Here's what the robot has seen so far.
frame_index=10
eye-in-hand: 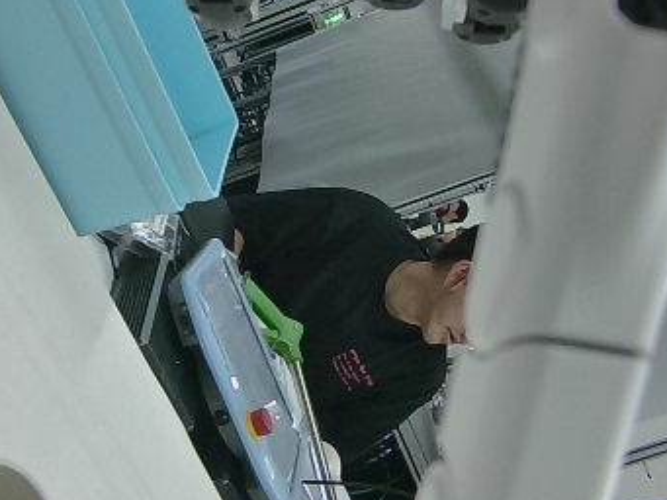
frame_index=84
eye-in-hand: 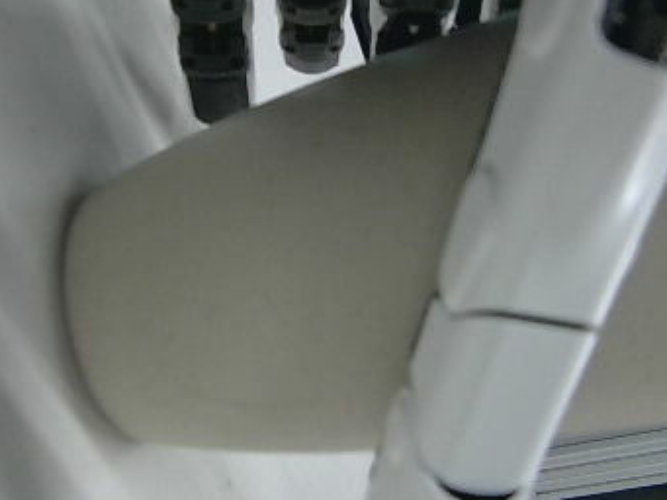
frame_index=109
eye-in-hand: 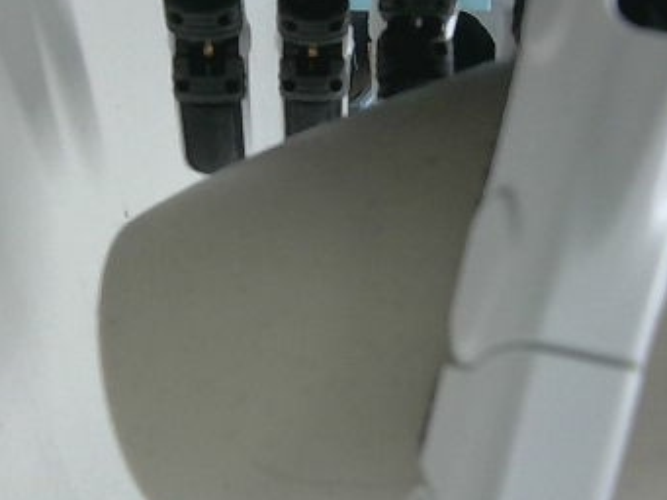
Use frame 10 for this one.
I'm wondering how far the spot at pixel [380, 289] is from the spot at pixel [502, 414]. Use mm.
Measured in 3D, the distance from the spot at pixel [502, 414] to the spot at pixel [380, 289] is 1830 mm.
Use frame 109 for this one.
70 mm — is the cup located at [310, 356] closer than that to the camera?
no
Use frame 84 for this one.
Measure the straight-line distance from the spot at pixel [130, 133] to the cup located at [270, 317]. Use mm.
distance from the spot at pixel [130, 133] to the cup located at [270, 317] is roughly 83 mm
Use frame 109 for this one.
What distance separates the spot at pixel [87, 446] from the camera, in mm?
From the lens, the spot at pixel [87, 446] is about 272 mm away.
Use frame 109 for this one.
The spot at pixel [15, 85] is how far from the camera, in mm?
The camera's distance to the spot at pixel [15, 85] comes out to 227 mm.
